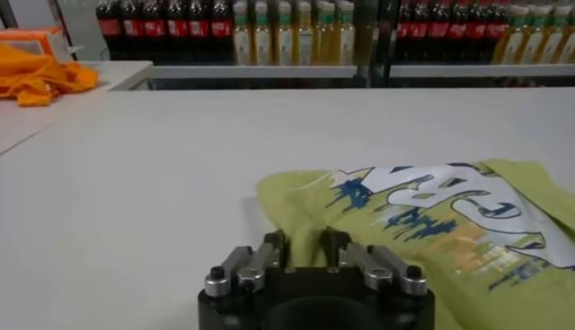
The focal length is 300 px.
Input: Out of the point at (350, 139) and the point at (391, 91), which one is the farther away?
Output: the point at (391, 91)
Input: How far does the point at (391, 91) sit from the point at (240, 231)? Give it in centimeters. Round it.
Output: 40 centimeters
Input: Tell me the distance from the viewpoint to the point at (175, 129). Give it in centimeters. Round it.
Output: 41 centimeters
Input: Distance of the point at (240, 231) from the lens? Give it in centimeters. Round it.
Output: 25 centimeters
